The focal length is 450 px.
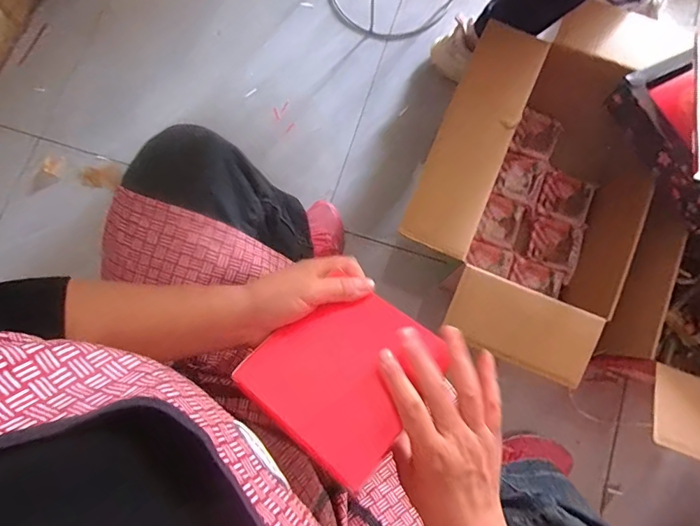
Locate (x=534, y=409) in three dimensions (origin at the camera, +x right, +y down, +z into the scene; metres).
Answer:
(0.341, 0.270, 0.826)

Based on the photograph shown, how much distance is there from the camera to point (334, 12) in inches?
37.53

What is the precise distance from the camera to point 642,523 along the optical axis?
2.500 ft

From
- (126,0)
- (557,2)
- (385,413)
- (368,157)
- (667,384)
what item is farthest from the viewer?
(126,0)

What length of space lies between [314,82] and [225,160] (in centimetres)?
54.9

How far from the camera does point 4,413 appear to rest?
7.58 inches

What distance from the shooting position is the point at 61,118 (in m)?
0.924

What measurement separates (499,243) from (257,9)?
27.61 inches

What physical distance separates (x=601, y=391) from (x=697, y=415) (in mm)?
221

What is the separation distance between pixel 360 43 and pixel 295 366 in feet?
2.627

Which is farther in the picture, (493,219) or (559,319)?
(493,219)

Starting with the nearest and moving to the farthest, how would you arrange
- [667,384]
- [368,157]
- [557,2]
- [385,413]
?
[385,413]
[667,384]
[557,2]
[368,157]

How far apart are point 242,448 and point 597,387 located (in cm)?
75.2

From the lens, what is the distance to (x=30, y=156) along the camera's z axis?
0.885 m

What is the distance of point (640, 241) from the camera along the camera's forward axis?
26.11 inches

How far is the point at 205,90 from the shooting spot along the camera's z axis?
35.71 inches

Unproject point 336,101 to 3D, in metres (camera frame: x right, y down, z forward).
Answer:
(-0.027, -0.324, 0.899)

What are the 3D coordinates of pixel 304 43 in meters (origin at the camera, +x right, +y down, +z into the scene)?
(-0.095, -0.453, 0.925)

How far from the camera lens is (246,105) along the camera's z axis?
0.901 meters

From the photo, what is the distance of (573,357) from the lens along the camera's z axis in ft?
2.006

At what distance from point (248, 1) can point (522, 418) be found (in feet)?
3.338

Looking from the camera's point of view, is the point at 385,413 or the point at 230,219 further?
the point at 230,219
